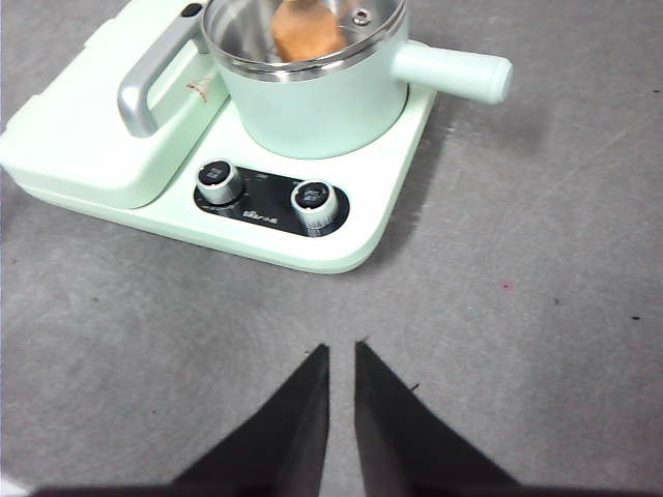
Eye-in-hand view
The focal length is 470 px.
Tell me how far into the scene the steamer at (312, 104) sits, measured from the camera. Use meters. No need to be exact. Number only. 0.34
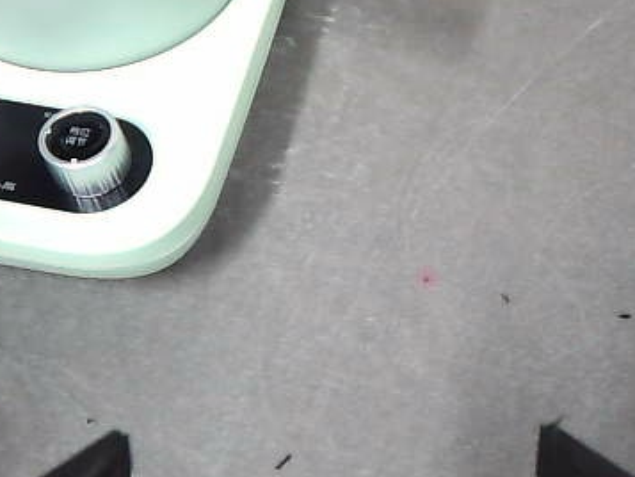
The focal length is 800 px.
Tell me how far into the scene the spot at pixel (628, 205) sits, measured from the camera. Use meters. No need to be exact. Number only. 0.39
